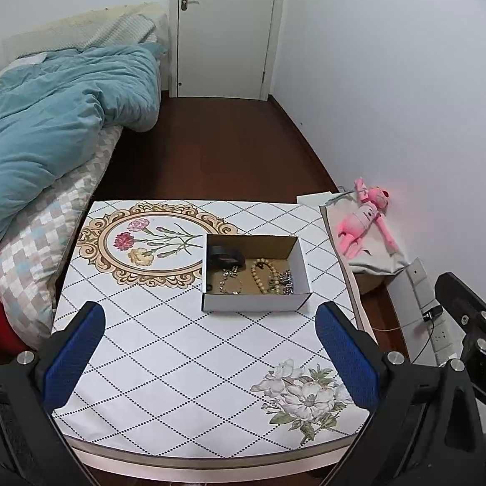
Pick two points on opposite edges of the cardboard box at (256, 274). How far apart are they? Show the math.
Real size ≈ 13.7 cm
Opposite edges: (256, 235), (256, 311)
Size in the image = 311 - 235 = 76 px
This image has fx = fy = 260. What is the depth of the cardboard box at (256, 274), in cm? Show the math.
Depth = focal length · real size / size in the image = 260 · 13.7 / 76 = 46.9 cm
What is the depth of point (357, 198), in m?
0.95
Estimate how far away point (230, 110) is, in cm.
201.6
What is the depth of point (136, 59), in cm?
125.3
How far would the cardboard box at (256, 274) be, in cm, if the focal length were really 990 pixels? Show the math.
Depth = focal length · real size / size in the image = 990 · 13.7 / 76 = 178.5 cm
